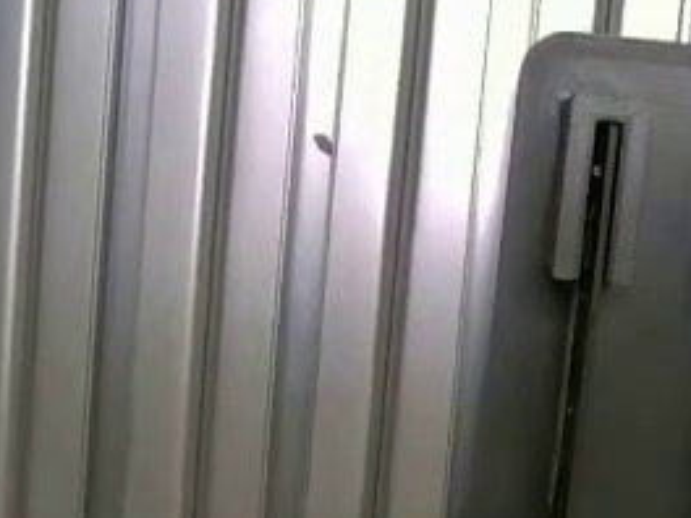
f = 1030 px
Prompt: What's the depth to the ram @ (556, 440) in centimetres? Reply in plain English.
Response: The camera is 21 cm from the ram @ (556, 440).

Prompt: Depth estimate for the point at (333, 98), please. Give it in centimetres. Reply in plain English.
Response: It's 23 cm away.

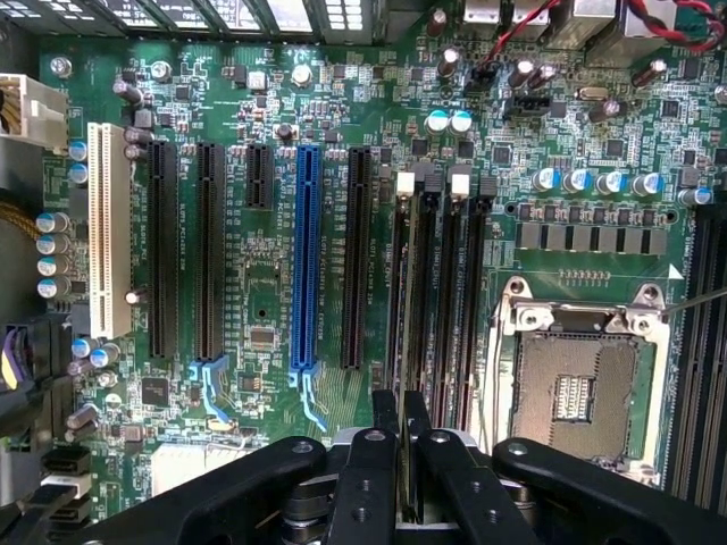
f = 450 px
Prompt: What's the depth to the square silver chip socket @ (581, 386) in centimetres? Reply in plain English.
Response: The camera is 19 cm from the square silver chip socket @ (581, 386).

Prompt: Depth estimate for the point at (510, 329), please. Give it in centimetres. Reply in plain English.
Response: It's 19 cm away.

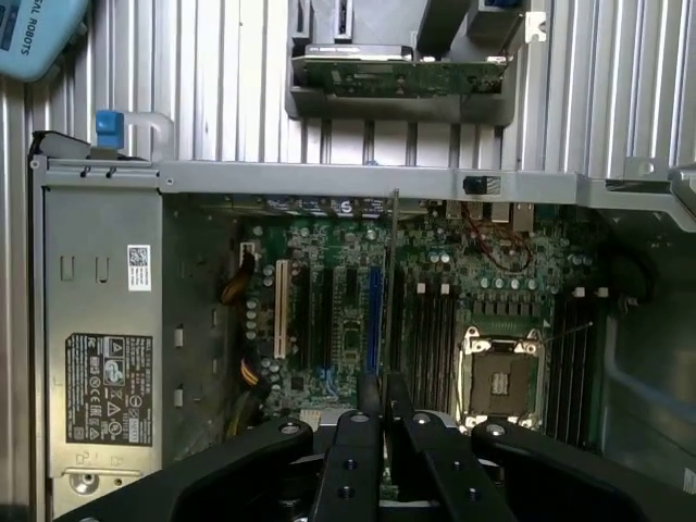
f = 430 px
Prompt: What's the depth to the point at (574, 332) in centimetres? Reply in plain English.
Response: The camera is 38 cm from the point at (574, 332).

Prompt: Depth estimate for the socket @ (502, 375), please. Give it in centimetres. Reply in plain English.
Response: It's 38 cm away.

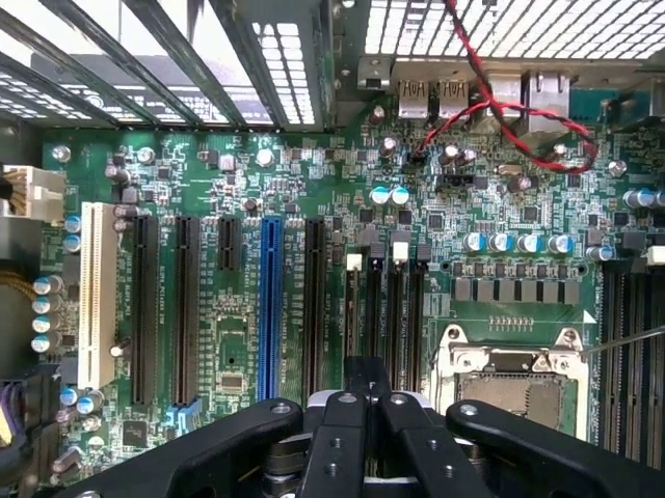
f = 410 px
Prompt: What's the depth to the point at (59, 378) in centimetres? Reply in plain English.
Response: The camera is 19 cm from the point at (59, 378).

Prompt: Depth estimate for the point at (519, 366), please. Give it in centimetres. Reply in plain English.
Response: It's 20 cm away.

